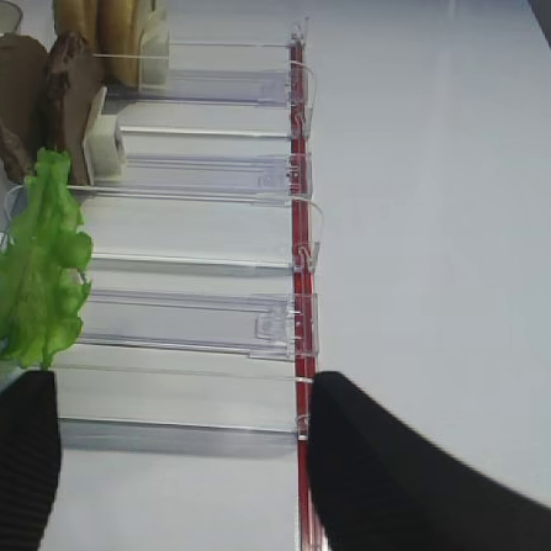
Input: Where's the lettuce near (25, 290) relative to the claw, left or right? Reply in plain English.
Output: The lettuce near (25, 290) is positioned to the gripper's left.
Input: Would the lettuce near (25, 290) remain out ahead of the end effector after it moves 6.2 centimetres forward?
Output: Yes.
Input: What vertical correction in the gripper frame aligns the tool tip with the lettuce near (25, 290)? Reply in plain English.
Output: The up/down move of the end effector in its own frame that lines it up with the lettuce near (25, 290) is 2.6 centimetres down.
